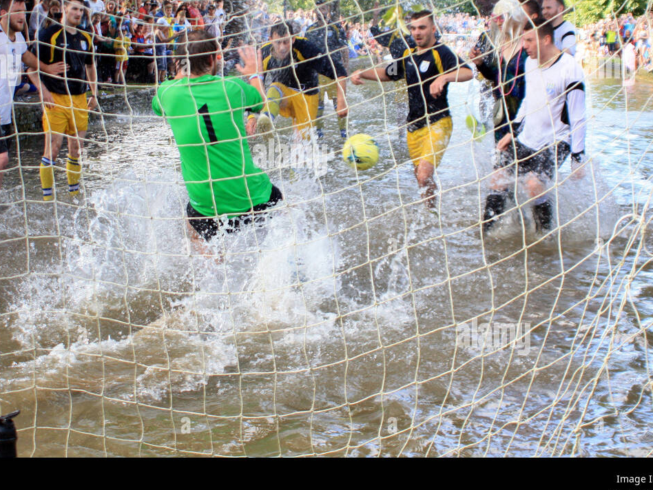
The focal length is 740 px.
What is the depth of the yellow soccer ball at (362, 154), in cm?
525.0
